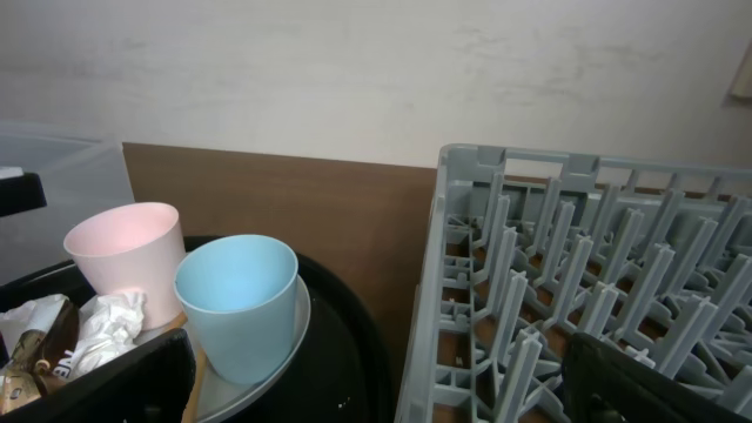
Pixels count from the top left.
Prompt: Which side of the small blue cup at (236,277), left or right, should a spoon go if it must sit between the small blue cup at (236,277) and the pink cup at (123,257) in the picture?
Response: left

Prompt: To nest the small blue cup at (236,277) onto the pink cup at (123,257), which horizontal direction must the small blue cup at (236,277) move as the camera sees it: right or left?
Response: left

